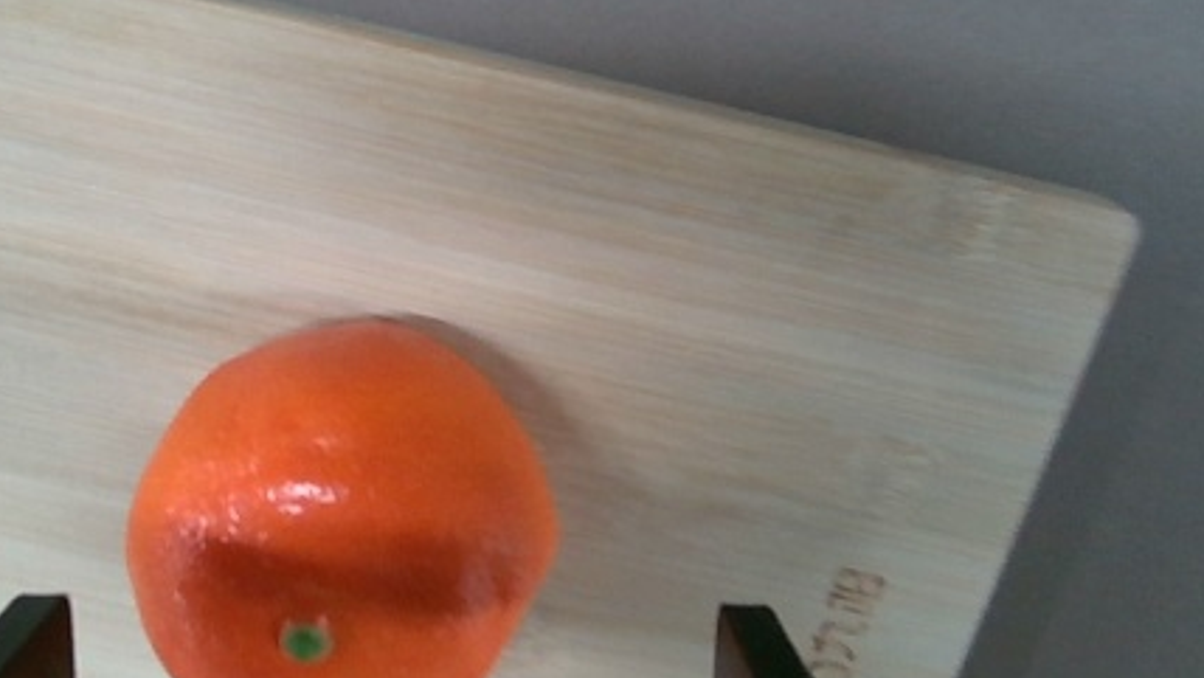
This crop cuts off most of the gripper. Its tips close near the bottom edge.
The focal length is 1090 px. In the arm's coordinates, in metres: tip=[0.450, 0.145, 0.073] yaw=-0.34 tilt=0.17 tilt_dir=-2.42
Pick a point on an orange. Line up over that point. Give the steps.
Orange: pixel (338, 547)
Where the gripper would land: (404, 629)
Gap right in the picture ≈ -0.010 m
Gap up in the picture ≈ 0.014 m
Picture right, in the arm's axes = (cos(yaw), sin(yaw)) = (cos(-0.34), sin(-0.34)) = (0.943, -0.333)
Picture up, in the arm's axes = (-sin(yaw), cos(yaw)) = (0.333, 0.943)
Move = gap right * picture right + gap up * picture up = -0.010 * (0.943, -0.333) + 0.014 * (0.333, 0.943) = (-0.005, 0.017) m
Goal = tip + move = (0.450, 0.145) + (-0.005, 0.017) = (0.445, 0.162) m
Length of the move = sqrt((-0.005)^2 + 0.017^2) = 0.018 m
Lined up already (within 0.02 m)? 0.018 < 0.02, so yes
